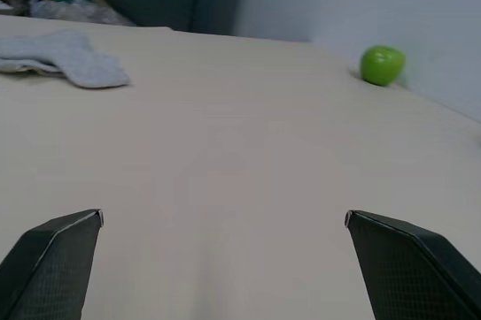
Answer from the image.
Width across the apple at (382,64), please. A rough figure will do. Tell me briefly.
The apple at (382,64) is roughly 8 cm across.

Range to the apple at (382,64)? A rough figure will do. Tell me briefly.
The distance from the camera to the apple at (382,64) is 63 cm.

